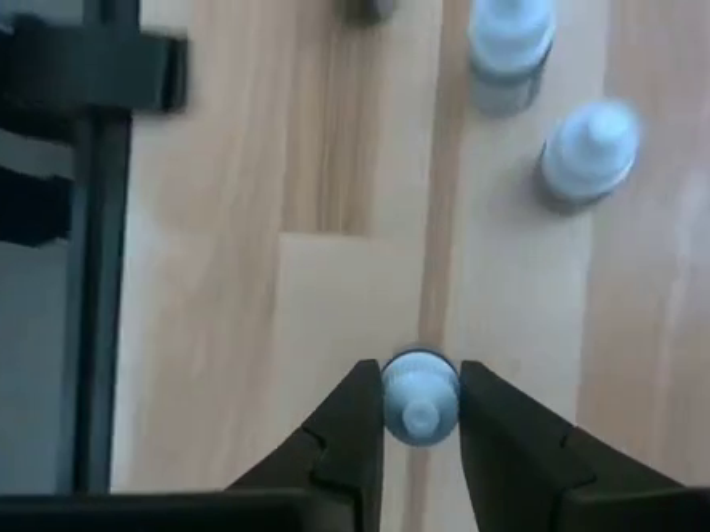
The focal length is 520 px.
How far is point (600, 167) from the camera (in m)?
0.10
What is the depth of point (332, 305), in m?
0.15
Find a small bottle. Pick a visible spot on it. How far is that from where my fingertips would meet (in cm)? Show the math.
Where the fingertips would meet: pixel (419, 380), depth ~ 10.9 cm
Small bottle: pixel (512, 32), depth ~ 10.4 cm
Ahead = object depth - fingertip depth = 10.4 - 10.9 = -0.5 cm
Right of the fingertips ~ 1.8 cm
Down from the fingertips ~ -7.1 cm
Straight-line distance = sqrt(ahead**2 + right**2 + down**2) = sqrt((-0.5)**2 + 1.8**2 + (-7.1)**2) = 7.3 cm
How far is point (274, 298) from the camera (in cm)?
15.8
